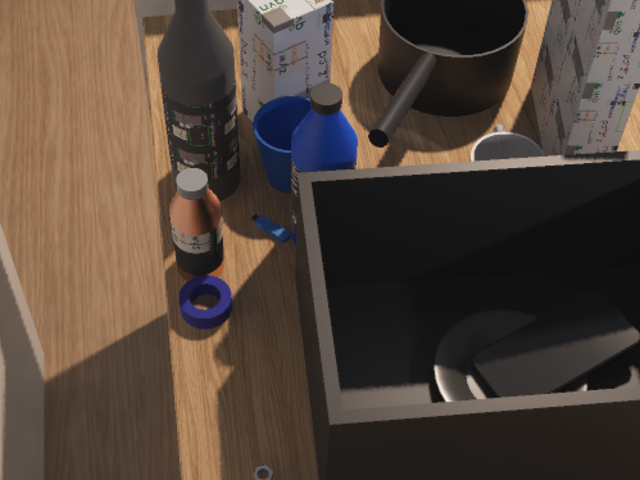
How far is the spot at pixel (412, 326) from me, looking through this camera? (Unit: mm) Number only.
1072
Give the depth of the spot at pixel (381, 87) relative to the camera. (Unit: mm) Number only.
1290
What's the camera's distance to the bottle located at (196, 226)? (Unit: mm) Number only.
1028
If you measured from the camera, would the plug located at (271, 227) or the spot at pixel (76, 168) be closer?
plug located at (271, 227)
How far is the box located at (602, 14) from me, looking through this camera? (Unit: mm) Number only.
999
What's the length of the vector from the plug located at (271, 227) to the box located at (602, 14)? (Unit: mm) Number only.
398
